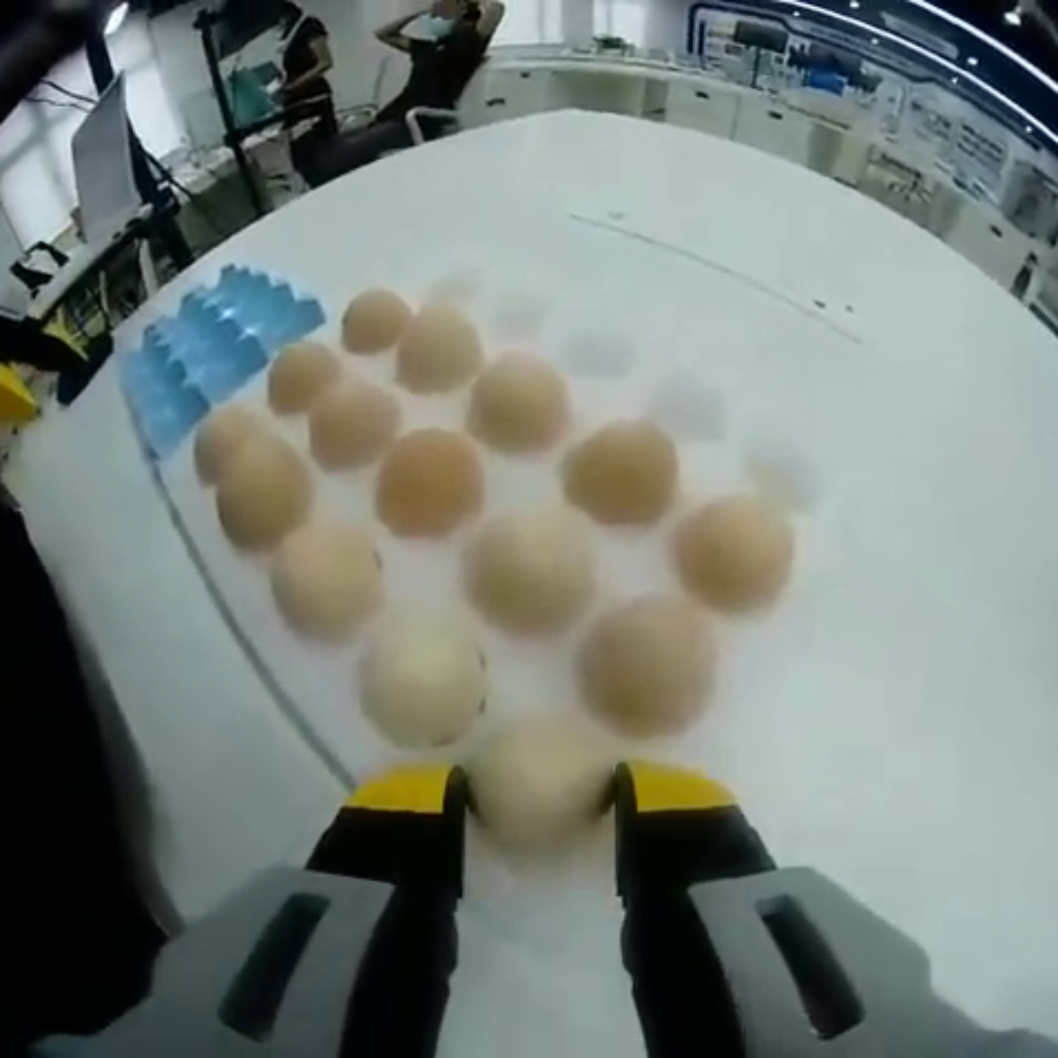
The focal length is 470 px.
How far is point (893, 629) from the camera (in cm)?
17.2
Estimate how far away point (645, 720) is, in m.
0.131
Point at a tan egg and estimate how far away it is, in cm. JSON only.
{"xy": [623, 470], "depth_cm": 16.3}
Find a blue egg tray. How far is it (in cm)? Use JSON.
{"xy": [193, 359], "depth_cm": 24.0}
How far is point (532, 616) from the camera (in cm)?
14.9
